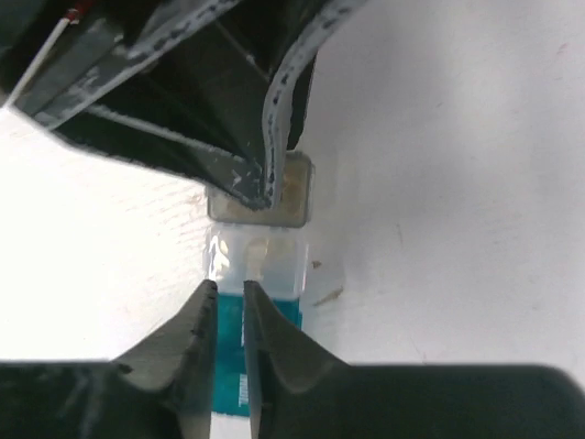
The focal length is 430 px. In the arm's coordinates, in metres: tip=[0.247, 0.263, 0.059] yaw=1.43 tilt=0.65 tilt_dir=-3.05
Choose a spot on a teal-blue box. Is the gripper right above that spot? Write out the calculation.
Teal-blue box: at (229, 377)
Going straight down, the gripper lands at: (245, 261)
Error right in the image: about -0.006 m
Error up in the image: about -0.050 m
Image right, in the arm's axes = (cos(yaw), sin(yaw)) = (cos(1.43), sin(1.43)) = (0.140, 0.990)
Image up, in the arm's axes = (-sin(yaw), cos(yaw)) = (-0.990, 0.140)
Move = error right * image right + error up * image up = -0.006 * (0.140, 0.990) + (-0.050) * (-0.990, 0.140) = (0.049, -0.013) m
Target = tip + move = (0.247, 0.263) + (0.049, -0.013) = (0.296, 0.250) m
Distance to move = sqrt(0.049^2 + (-0.013)^2) = 0.051 m
Lined up (within 0.02 m)? 0.051 >= 0.02, so no
